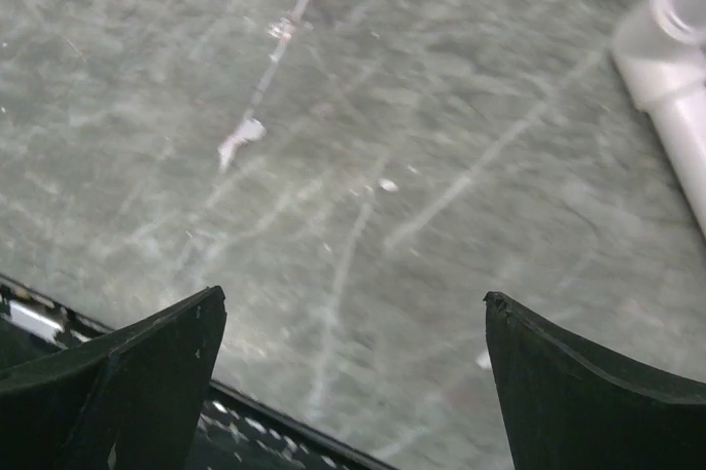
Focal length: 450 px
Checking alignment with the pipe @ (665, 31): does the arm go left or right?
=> Right.
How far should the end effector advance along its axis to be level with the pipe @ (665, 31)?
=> ~4.5 inches.
